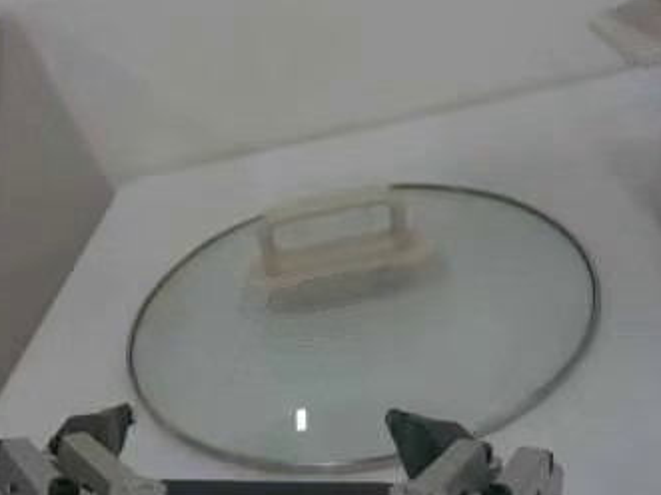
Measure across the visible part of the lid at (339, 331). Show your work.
Real size ≈ 26.8 cm
Endpoints: (136, 388), (588, 262)
Size in the image = √((588 − 136)² + (388 − 262)²) = 469 px
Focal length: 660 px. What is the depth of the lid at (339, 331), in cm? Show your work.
Distance from the camera = focal length × real size / size in the image = 660 × 26.8 / 469 = 37.7 cm
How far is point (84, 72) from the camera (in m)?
0.647
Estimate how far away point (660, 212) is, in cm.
39.8
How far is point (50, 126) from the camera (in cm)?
67.8
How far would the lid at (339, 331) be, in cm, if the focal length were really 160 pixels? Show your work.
Distance from the camera = focal length × real size / size in the image = 160 × 26.8 / 469 = 9.1 cm
